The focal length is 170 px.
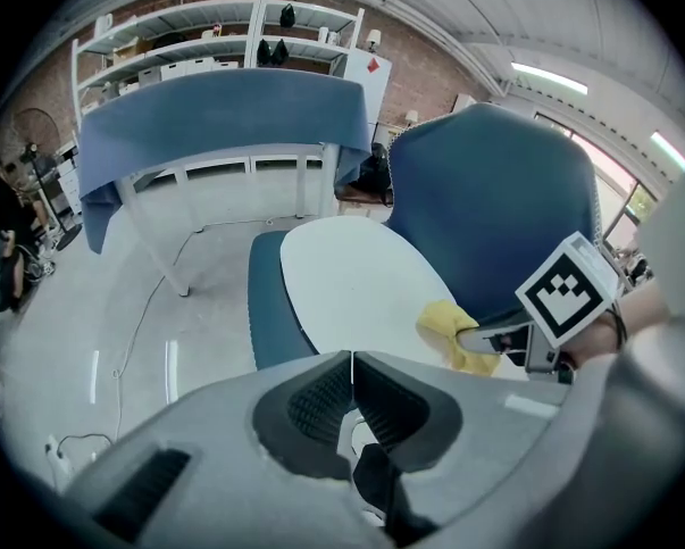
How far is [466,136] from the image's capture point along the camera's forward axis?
24.6 centimetres

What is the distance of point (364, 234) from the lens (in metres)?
0.411

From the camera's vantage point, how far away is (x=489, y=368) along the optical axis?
0.588 feet

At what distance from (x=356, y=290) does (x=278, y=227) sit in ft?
3.176

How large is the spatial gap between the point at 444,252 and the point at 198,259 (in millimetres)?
1141

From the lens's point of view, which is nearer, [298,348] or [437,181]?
[298,348]

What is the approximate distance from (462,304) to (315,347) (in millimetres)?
299

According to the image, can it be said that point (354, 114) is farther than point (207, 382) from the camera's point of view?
No

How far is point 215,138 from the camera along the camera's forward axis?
0.296 m

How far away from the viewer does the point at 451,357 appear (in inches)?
9.16

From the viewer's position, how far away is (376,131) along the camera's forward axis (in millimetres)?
2252

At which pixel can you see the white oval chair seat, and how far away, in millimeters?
[356, 292], 297 millimeters

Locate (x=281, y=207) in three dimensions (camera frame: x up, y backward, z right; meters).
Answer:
(0.522, -1.255, -0.484)

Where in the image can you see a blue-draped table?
(219,123)

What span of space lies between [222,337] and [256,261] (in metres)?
0.501

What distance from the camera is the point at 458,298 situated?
31.5cm

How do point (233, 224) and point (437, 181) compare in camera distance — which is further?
point (233, 224)

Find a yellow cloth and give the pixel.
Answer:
(456, 330)

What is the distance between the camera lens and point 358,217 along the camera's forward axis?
0.461m

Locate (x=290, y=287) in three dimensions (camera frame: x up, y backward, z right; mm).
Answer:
(-21, -283, -88)
